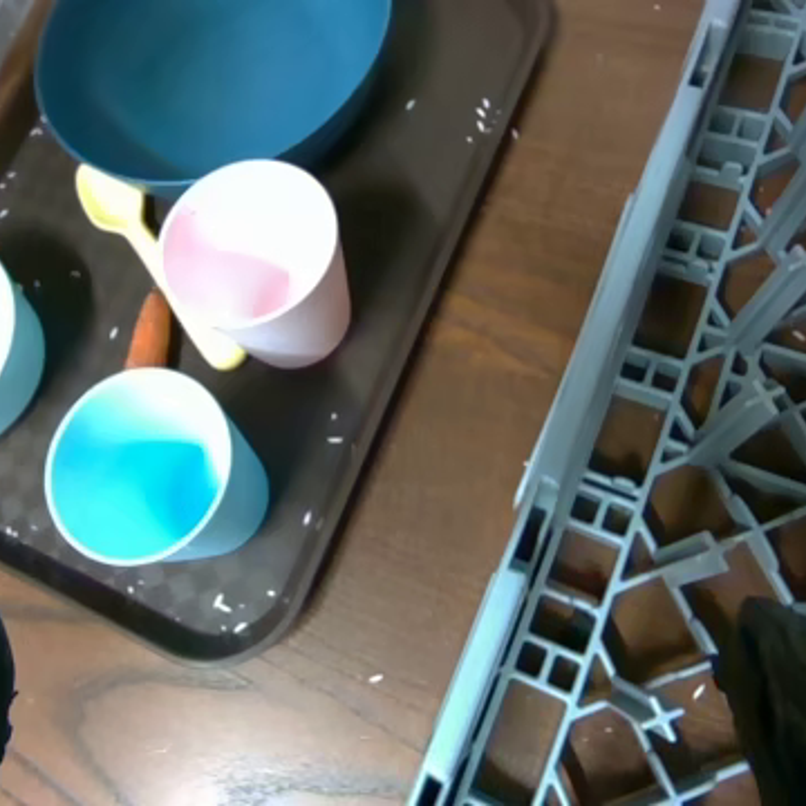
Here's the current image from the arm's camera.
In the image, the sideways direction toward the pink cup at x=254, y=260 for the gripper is left.
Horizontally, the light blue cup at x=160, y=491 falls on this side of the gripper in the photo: left
